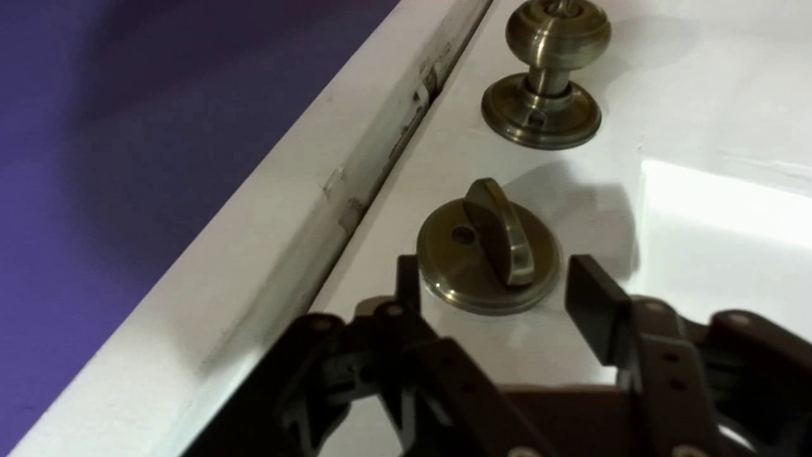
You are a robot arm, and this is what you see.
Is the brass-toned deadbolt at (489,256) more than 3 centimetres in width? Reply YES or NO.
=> YES
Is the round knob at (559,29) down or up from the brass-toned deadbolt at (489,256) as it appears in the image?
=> up
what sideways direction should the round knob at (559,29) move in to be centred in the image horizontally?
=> left
